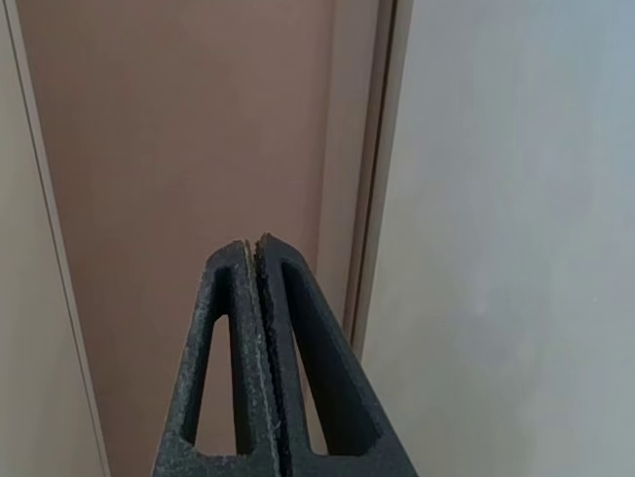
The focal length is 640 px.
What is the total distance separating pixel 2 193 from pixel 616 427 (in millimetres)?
890

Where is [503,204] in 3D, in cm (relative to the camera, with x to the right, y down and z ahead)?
(20.9, -3.8, 79.3)

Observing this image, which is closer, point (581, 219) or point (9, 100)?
point (9, 100)

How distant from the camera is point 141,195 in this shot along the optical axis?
0.738 m

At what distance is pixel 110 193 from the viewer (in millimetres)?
729

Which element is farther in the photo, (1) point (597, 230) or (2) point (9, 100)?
(1) point (597, 230)

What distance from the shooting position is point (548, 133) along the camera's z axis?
764 mm

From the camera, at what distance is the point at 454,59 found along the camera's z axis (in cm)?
71.3

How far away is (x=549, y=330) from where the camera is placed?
2.890 ft

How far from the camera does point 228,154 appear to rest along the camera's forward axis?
736 millimetres

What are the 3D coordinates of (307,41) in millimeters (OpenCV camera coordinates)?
(-15, -208, 698)

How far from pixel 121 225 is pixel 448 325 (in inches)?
17.27

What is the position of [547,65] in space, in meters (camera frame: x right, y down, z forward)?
(0.234, -0.178, 0.732)

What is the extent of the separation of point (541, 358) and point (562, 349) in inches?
1.07

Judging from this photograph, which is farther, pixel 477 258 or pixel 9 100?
pixel 477 258

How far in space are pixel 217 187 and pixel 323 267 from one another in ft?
0.539

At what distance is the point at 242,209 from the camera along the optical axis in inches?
30.20

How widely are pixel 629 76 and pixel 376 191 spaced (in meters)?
0.281

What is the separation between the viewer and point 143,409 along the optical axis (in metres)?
0.846

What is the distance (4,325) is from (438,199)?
513 millimetres

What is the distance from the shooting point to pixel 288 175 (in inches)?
29.87
